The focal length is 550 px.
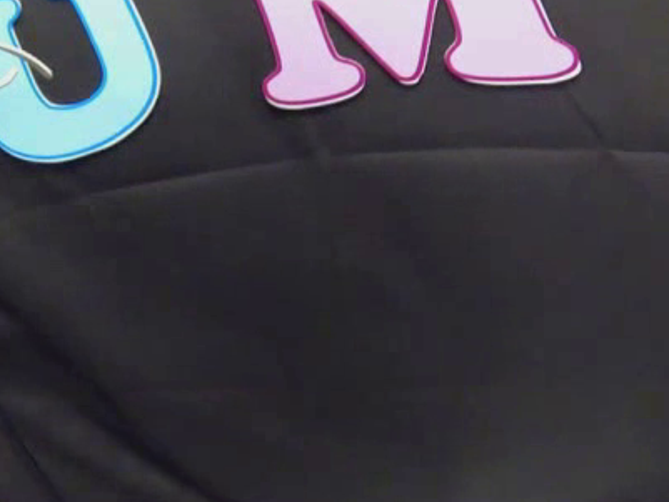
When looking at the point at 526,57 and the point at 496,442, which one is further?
the point at 496,442

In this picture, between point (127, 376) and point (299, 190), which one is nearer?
point (299, 190)

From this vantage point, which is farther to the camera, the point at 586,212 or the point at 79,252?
the point at 79,252

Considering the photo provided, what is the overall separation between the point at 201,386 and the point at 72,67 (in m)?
0.517

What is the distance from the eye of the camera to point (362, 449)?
0.711 m

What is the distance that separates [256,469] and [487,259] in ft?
1.651

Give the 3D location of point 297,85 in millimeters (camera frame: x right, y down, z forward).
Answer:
(-27, -200, 547)

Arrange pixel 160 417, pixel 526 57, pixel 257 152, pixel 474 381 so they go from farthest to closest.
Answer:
1. pixel 160 417
2. pixel 474 381
3. pixel 257 152
4. pixel 526 57

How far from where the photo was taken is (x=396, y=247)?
60.6 cm

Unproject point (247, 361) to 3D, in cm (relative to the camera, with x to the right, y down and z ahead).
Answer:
(-11.3, 16.4, 68.3)

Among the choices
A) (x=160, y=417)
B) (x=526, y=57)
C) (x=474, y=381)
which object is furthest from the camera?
(x=160, y=417)

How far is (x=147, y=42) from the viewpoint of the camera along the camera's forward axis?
0.540 m

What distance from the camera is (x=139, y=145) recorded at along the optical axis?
1.930 feet

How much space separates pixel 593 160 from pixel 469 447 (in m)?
0.455

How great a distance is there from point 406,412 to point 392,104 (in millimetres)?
433

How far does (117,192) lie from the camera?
611mm

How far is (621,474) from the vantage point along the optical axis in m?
0.679

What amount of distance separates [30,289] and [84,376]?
18.3 centimetres

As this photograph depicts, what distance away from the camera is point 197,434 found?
751mm

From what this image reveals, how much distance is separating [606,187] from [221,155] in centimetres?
43.7

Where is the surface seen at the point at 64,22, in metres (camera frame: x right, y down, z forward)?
(-0.289, -0.335, 0.537)

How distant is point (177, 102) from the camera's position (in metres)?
0.568

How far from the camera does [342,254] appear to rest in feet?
2.020
